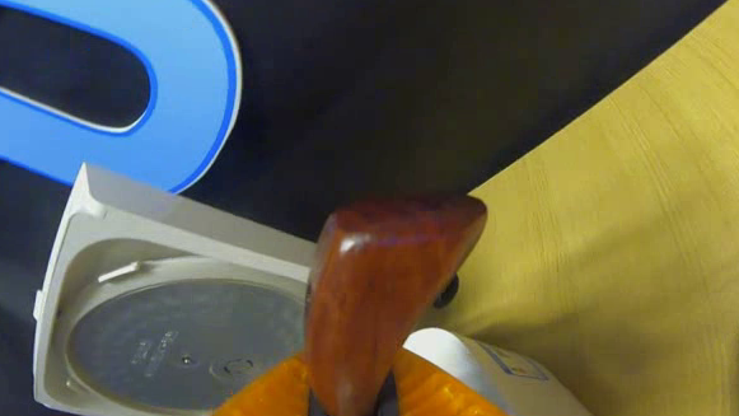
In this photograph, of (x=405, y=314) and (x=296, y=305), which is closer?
(x=405, y=314)

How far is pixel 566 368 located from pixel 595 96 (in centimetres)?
31.7

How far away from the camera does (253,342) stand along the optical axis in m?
0.253

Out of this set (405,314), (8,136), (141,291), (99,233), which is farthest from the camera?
(8,136)

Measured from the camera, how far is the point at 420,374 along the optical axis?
0.391 feet

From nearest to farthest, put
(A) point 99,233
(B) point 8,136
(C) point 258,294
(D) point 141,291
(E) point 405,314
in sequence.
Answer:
(E) point 405,314 → (A) point 99,233 → (D) point 141,291 → (C) point 258,294 → (B) point 8,136

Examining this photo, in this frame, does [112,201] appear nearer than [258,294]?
Yes

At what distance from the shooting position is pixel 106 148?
11.92 inches

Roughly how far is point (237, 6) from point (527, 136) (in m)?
0.333

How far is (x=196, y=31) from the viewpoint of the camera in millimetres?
233

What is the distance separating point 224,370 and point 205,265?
123 millimetres

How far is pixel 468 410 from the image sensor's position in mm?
97

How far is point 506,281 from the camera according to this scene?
17.98 inches

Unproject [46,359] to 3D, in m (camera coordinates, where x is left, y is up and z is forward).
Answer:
(0.206, -0.121, 0.186)

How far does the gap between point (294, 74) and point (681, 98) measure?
0.390m

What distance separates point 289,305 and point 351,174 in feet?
0.617

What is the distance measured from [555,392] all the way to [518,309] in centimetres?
15.4

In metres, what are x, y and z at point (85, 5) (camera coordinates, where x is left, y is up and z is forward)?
(0.193, 0.153, 0.194)

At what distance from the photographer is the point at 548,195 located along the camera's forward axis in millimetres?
456

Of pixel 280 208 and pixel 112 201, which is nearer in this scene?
pixel 112 201

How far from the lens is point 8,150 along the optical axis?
278mm

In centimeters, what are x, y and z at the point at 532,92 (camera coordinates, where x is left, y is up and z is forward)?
(-16.0, 12.3, 35.7)

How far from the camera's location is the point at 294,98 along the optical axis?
1.000 ft
